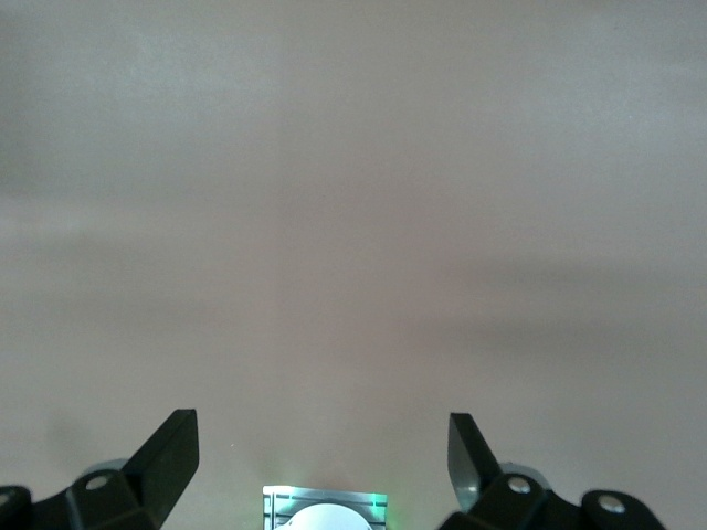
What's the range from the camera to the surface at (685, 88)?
0.500 m.
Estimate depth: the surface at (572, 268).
0.557 m.
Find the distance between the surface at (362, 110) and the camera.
0.517 m.
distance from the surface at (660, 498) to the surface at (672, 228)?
0.413 m.
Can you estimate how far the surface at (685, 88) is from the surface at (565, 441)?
0.488 m.
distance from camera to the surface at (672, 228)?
0.540 m.
